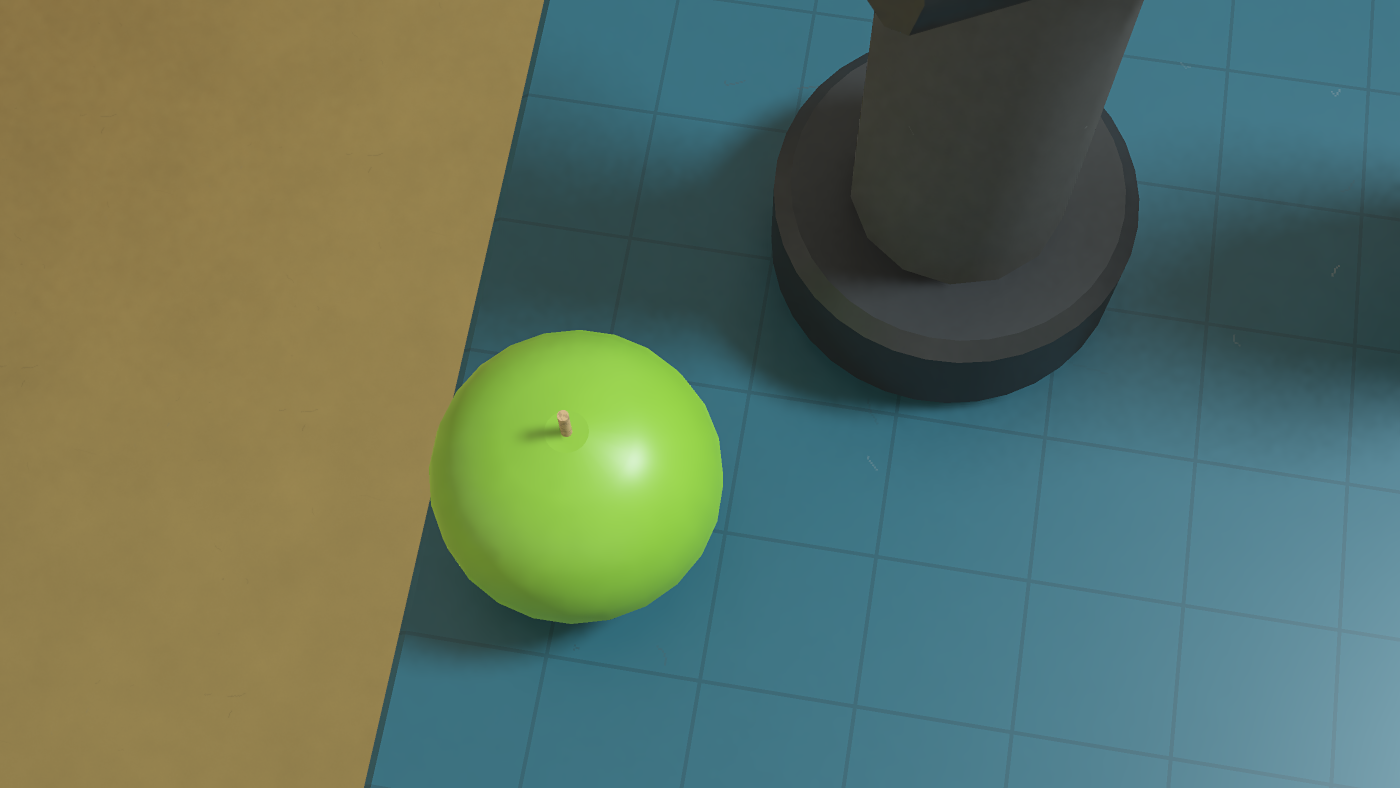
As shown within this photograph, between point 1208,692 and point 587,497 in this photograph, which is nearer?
point 587,497

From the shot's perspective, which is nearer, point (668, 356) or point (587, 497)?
point (587, 497)

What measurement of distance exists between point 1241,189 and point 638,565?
19.8 centimetres

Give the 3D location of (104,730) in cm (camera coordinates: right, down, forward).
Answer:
(-37.1, 21.0, 119.5)

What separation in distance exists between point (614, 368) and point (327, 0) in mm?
1027

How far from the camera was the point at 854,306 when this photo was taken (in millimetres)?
453

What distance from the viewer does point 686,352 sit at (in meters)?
0.49

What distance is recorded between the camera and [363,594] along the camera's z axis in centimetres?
122.4

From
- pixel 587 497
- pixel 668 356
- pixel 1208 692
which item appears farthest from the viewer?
pixel 668 356

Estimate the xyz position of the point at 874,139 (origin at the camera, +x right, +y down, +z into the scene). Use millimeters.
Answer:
(38, -56, 421)

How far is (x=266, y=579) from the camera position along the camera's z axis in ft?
4.03

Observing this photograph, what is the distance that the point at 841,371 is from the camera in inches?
19.08

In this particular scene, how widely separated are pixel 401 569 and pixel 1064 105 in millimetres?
906

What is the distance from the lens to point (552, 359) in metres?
0.42

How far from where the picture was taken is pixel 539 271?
49.5 cm

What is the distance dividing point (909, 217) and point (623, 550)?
9.9 cm

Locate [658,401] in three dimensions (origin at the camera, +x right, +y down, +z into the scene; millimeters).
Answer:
(-9, 2, 422)

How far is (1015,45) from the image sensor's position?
353 mm

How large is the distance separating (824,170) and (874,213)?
2.6 cm

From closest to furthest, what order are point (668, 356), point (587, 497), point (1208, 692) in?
point (587, 497) → point (1208, 692) → point (668, 356)

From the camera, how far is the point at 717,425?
480 mm

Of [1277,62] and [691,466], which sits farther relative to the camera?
[1277,62]

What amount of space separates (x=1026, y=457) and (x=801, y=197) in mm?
86
